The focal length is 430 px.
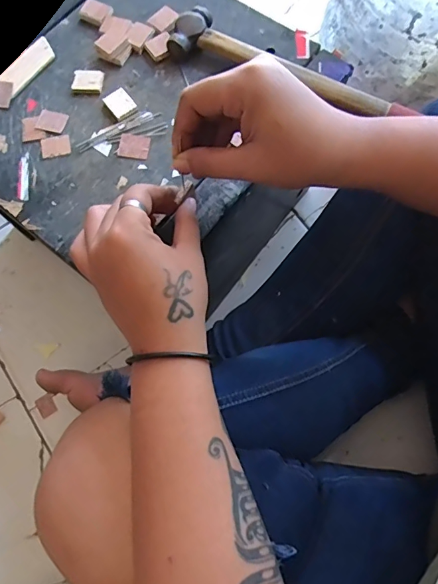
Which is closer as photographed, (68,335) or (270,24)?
(270,24)

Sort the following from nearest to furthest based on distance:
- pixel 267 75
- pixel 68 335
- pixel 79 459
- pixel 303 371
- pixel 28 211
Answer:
pixel 267 75
pixel 79 459
pixel 28 211
pixel 303 371
pixel 68 335

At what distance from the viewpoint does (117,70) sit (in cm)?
37.1

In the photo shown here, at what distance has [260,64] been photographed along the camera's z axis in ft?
0.767

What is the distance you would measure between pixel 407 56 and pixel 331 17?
0.114 meters

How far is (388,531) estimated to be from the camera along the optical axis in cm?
31.5

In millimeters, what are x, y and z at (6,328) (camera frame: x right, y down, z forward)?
(-260, 44, 527)

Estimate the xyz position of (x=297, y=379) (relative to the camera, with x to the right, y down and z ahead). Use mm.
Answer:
(67, 75, 364)

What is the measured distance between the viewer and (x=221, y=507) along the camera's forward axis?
23.2cm

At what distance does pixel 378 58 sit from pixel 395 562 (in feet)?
1.469

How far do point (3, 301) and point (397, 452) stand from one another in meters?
0.495

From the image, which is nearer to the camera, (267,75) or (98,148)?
(267,75)

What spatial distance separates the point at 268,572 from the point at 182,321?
0.144 metres

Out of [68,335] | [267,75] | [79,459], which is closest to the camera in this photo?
[267,75]

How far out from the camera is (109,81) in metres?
0.368

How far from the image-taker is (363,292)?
1.293 ft

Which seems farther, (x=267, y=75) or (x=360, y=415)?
(x=360, y=415)

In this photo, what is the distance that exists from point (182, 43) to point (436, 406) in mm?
392

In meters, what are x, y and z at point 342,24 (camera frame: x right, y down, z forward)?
(0.131, -0.284, 0.456)

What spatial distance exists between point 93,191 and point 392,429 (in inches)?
15.47

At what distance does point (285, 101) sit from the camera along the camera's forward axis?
0.777ft

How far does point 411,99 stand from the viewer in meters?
0.447

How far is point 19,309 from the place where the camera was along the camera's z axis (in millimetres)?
535
